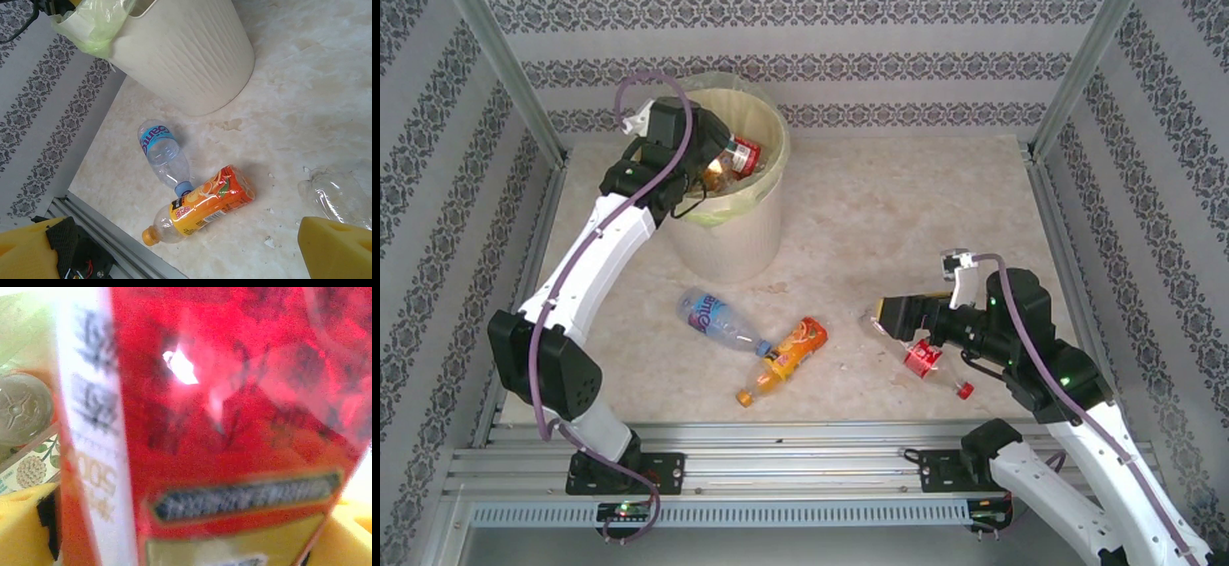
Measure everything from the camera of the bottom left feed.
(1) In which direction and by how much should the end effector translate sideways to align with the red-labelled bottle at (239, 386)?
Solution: right: 1.2 cm
